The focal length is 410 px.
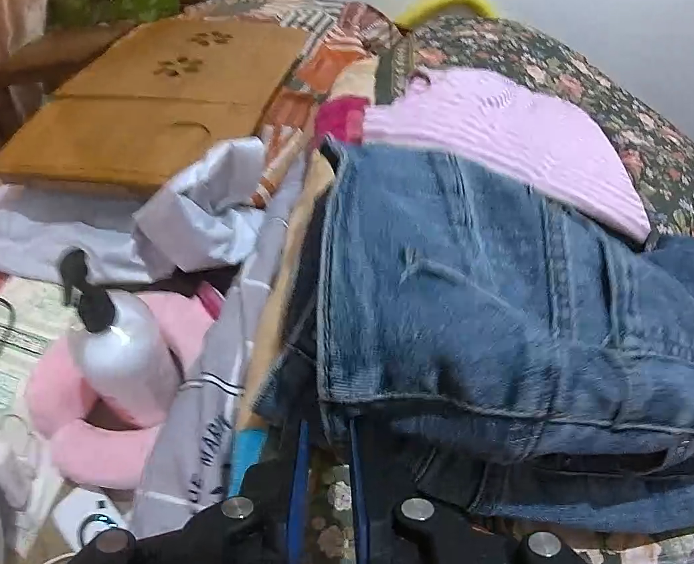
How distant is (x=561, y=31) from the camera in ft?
4.073

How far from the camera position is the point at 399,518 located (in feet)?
0.229

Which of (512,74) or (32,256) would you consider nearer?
(32,256)

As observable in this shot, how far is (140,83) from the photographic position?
18.94 inches

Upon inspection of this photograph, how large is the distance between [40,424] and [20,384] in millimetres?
58

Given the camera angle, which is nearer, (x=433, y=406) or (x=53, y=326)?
(x=433, y=406)

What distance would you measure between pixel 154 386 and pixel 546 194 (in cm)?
35.0

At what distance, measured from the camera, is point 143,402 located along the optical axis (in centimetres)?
27.5

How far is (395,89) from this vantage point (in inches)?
21.51

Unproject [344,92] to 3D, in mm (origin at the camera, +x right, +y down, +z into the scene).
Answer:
(-2, -257, 516)

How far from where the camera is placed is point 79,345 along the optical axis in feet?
0.759

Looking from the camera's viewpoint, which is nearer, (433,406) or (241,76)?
(433,406)

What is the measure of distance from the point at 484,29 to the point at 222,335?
766 mm

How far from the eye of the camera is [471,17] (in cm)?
75.4

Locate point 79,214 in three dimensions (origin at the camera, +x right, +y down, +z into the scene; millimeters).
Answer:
(-315, -89, 411)

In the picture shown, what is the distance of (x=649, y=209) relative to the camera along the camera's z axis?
39.2 centimetres

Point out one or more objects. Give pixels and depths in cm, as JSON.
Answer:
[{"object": "pink plush cushion", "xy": [90, 431], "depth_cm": 28.5}]

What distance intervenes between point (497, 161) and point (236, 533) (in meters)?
0.330
